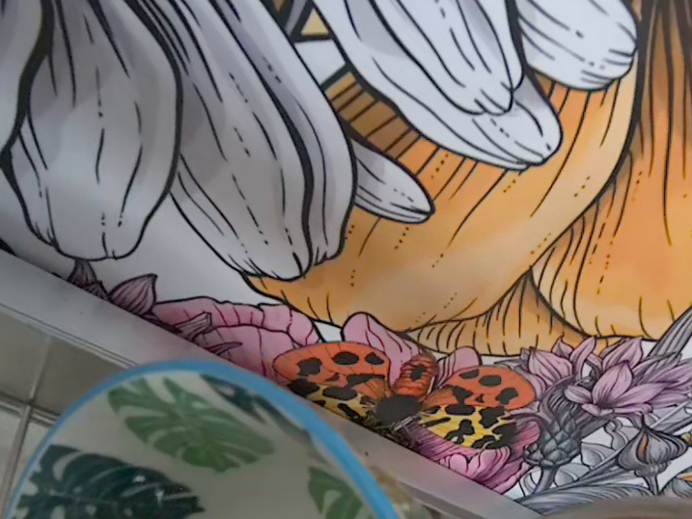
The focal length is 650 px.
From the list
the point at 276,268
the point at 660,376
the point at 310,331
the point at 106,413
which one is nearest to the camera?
the point at 106,413

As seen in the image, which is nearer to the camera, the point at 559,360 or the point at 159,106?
the point at 159,106

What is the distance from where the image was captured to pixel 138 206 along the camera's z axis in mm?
248

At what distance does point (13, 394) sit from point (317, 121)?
0.111 m

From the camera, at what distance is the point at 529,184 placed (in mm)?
233

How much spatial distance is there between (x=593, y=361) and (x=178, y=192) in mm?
206

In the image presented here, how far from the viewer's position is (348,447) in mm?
93

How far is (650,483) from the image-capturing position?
42.8 centimetres

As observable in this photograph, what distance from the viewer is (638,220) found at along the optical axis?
24.5 cm

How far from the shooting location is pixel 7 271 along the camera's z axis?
0.259m

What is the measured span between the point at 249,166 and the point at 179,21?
0.047 metres

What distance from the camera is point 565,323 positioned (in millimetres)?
292

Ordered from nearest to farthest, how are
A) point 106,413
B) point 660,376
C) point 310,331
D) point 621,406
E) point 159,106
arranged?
1. point 106,413
2. point 159,106
3. point 310,331
4. point 660,376
5. point 621,406

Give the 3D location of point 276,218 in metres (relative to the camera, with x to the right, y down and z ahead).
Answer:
(-0.023, -0.012, 0.249)

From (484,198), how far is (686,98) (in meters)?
0.075

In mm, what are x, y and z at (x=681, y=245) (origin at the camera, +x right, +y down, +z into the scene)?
(140, -6, 253)

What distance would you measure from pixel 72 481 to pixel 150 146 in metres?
0.114

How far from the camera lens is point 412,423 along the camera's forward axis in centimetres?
35.6

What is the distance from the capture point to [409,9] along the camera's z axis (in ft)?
0.631

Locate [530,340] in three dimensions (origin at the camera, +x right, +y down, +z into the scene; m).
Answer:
(0.089, 0.037, 0.300)

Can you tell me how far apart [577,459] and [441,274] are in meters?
0.208

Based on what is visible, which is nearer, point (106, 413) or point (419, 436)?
point (106, 413)
